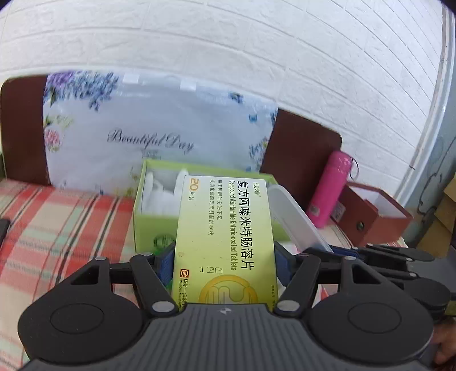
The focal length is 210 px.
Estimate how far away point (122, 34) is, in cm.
27.6
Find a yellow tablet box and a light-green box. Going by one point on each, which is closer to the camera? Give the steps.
Yellow tablet box: pixel (224, 258), depth ≈ 12.3 cm
Light-green box: pixel (154, 232), depth ≈ 28.8 cm
Depths: 12.3 < 28.8
Closer to the camera: yellow tablet box
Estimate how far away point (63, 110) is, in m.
0.298
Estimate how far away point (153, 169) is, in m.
0.398
